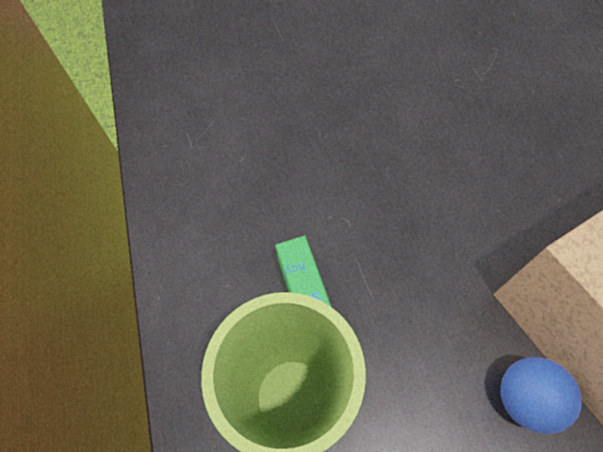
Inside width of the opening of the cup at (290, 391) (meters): 0.058
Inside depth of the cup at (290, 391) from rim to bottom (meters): 0.096
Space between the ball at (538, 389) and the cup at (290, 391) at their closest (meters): 0.088
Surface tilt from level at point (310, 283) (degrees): 0
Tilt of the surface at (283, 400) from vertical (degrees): 90
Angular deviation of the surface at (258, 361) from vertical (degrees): 9
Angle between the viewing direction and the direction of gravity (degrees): 26
